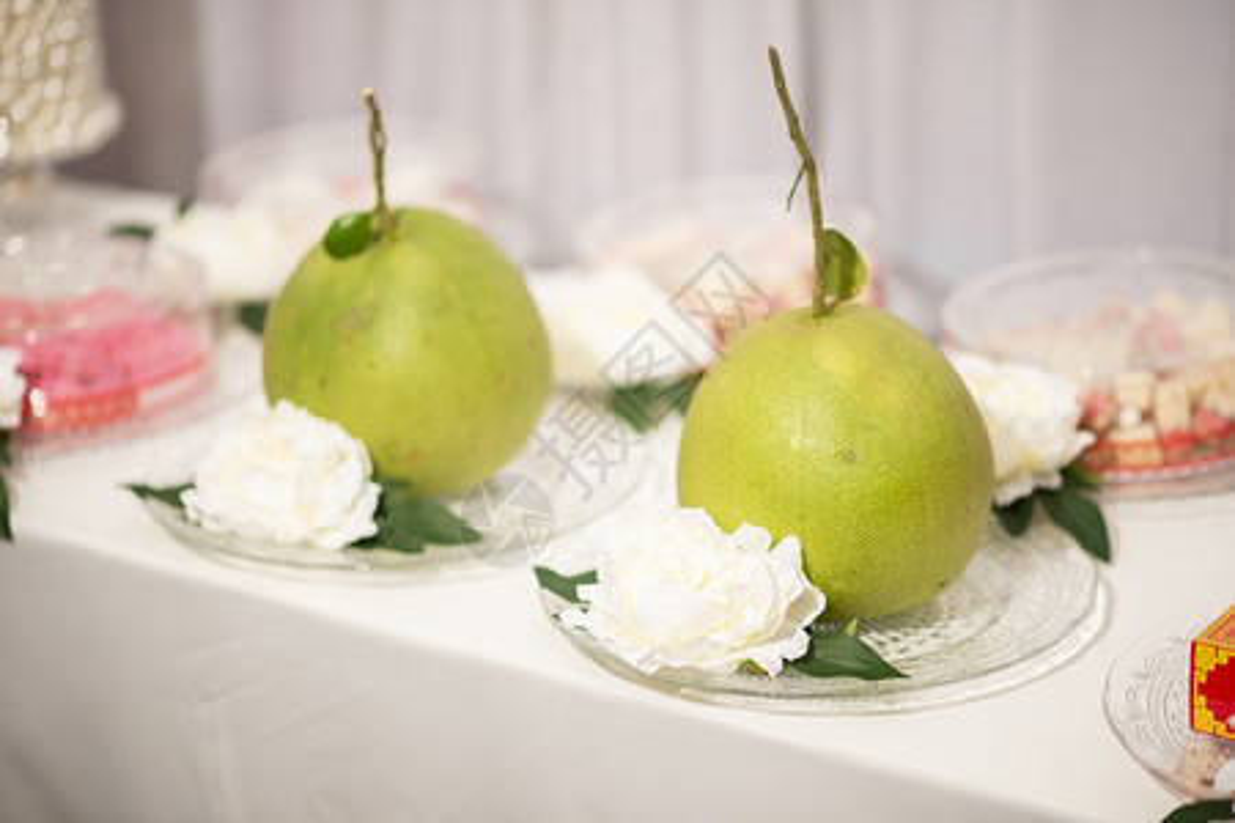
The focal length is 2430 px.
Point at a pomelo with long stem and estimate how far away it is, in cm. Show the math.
Position in the image: (843, 440)
Endpoints: (772, 50), (904, 610)
Span in the image = √((904 − 772)² + (610 − 50)²) = 575 px
Physical span ≈ 26.2 cm
Depth = focal length × physical span ÷ span in the image = 2430 × 26.2 ÷ 575 = 110.7 cm
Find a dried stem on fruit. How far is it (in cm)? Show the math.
Position in the image: (810, 187)
Endpoints: (772, 48), (827, 314)
Span in the image = √((827 − 772)² + (314 − 48)²) = 272 px
Physical span ≈ 12.6 cm
Depth = focal length × physical span ÷ span in the image = 2430 × 12.6 ÷ 272 = 112.6 cm
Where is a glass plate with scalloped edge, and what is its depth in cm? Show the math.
Position in the image: (926, 640)
Endpoints: (607, 668), (1101, 602)
Span in the image = √((1101 − 607)² + (668 − 602)²) = 498 px
Physical span ≈ 23.6 cm
Depth = focal length × physical span ÷ span in the image = 2430 × 23.6 ÷ 498 = 115.2 cm
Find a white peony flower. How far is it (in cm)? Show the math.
Position in the image: (701, 596)
Endpoints: (580, 591), (824, 602)
Span in the image = √((824 − 580)² + (602 − 591)²) = 244 px
Physical span ≈ 11.0 cm
Depth = focal length × physical span ÷ span in the image = 2430 × 11.0 ÷ 244 = 109.5 cm
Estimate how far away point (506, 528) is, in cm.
127.7
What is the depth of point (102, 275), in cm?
157.2
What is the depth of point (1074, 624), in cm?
115.6
